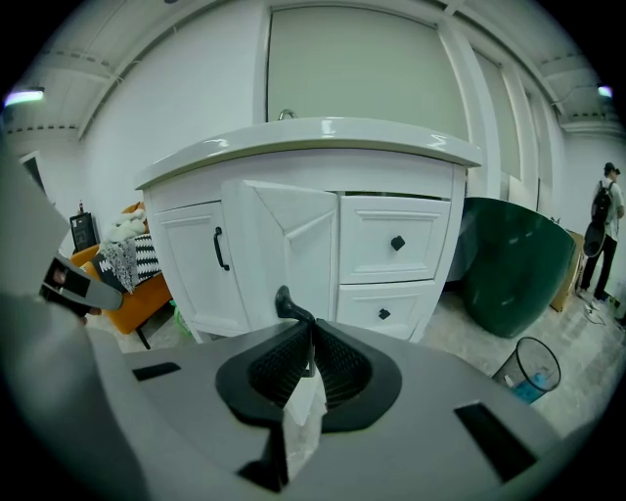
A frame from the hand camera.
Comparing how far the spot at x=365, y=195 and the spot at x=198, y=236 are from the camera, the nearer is the spot at x=365, y=195.
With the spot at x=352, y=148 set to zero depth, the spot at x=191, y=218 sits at 0.07 metres.
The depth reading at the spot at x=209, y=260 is 0.38 metres.
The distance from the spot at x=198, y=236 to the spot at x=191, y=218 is 0.05 metres.
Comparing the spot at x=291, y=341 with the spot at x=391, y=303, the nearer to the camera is the spot at x=291, y=341.
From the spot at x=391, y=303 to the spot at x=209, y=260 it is 0.55 metres.
